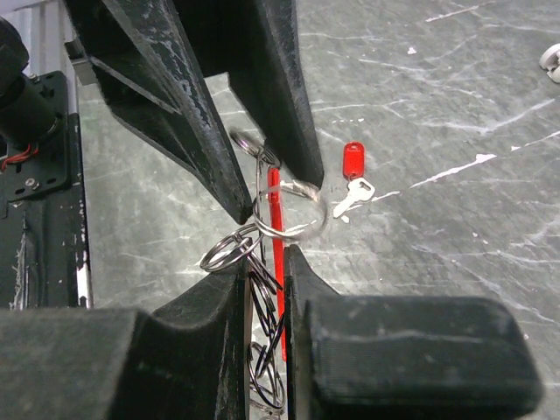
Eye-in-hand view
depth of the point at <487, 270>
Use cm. From where the picture was taken, the point at <487, 270> is about 30.5 cm away.
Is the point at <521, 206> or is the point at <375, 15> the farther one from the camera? Of the pair the point at <521, 206> and the point at <375, 15>, the one farther out is the point at <375, 15>.
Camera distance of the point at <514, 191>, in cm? The picture puts the point at <514, 191> at a depth of 33.9 cm.
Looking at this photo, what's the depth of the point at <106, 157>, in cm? The picture puts the point at <106, 157> at a depth of 40.5 cm.
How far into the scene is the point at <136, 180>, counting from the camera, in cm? The camera is separated from the point at <136, 180> by 38.5 cm.
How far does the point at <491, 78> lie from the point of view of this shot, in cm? The range from the camera to the point at <491, 78> is 41.0 cm.
